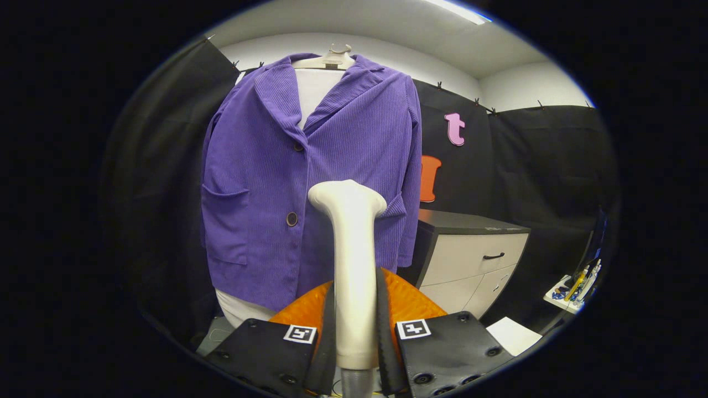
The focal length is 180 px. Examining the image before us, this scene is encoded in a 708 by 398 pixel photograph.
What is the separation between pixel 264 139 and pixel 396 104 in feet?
0.863

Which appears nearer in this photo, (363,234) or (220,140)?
(363,234)

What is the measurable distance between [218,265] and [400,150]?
0.419 metres

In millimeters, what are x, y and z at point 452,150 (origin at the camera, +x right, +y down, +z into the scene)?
(637, -438, 1064)

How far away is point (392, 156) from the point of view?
29.9 centimetres

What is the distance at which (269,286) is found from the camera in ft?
0.845

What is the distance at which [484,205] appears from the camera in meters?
1.161

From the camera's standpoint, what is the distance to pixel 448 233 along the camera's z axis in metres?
0.362

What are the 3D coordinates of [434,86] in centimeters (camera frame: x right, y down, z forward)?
(58.9, -107.5, 102.1)

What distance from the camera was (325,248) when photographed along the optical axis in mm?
269

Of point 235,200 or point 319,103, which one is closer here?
point 235,200

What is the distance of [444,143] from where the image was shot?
1.048m

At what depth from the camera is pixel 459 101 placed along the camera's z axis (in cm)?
106.2

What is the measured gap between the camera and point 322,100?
27.3 cm

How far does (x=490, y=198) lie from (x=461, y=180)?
370mm

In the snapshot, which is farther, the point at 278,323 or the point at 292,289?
the point at 292,289

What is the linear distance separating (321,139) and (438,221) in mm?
352

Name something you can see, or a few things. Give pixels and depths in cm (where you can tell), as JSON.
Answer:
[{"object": "small square marker", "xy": [300, 334], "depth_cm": 5.5}, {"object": "white sheet", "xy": [514, 335]}, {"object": "pale hanger", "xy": [331, 59]}, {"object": "garment steamer", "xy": [350, 260], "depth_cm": 12.4}, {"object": "purple jacket", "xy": [260, 182], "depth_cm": 26.1}, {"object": "cabinet", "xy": [475, 260], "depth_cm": 41.6}]
